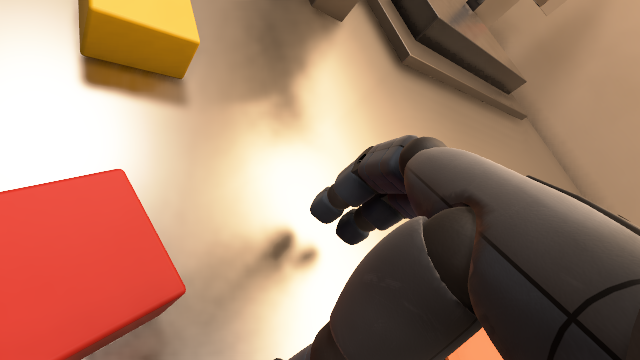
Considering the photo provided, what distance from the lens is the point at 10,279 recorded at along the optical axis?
84 millimetres

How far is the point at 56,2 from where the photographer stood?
0.562 ft

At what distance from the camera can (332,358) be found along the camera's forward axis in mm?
78

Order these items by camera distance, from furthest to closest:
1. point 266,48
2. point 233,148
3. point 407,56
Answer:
point 407,56 → point 266,48 → point 233,148

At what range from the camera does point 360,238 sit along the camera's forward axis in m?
0.18

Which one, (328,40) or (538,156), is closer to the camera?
(328,40)

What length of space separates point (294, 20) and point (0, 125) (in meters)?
0.26

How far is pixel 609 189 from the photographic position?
740 mm

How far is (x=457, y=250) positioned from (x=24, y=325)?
103mm

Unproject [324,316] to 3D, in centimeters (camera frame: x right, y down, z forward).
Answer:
(0.2, 7.1, 17.2)

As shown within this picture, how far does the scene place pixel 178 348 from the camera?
12.5 centimetres

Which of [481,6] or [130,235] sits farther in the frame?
[481,6]

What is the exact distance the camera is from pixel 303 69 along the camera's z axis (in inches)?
11.44

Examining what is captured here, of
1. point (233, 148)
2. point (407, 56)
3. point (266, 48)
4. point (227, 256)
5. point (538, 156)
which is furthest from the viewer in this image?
point (538, 156)

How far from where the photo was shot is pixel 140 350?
0.386 feet

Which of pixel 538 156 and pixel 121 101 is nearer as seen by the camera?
pixel 121 101

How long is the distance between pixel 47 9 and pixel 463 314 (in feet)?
0.73

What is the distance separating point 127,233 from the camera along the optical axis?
106mm

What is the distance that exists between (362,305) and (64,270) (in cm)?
8.2

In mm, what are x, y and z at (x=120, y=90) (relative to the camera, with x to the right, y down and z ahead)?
(-101, -45, 168)

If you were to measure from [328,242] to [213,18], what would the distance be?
18.6 centimetres

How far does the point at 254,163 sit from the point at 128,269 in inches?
4.13

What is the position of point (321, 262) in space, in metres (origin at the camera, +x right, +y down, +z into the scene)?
(0.001, 0.047, 0.189)
